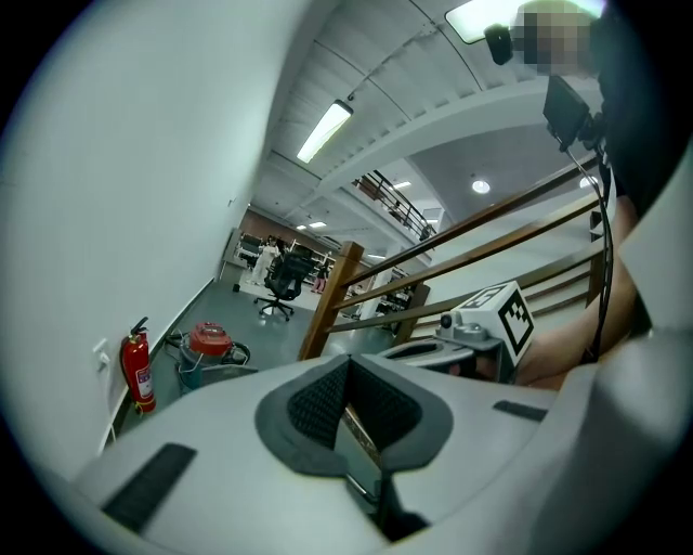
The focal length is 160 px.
distance from camera to point (309, 266)?

About 7.8 ft

How far is it from the vacuum cleaner at (208, 338) over to point (236, 270)?

About 8.0 ft

Okay, point (272, 229) versus the vacuum cleaner at (208, 338): which one's closer to the camera?

The vacuum cleaner at (208, 338)

which of point (258, 352) and point (484, 279) does the camera see from farther away

Point (484, 279)

how far away is point (216, 266) from the camera in this shot

About 7.4 ft

How far from the camera would you say point (236, 270) is?

About 8.7 ft

what is distance of point (308, 259) to the camera

About 7.7 ft

Determine the distance from point (258, 352) to point (272, 229).

About 16.4 ft

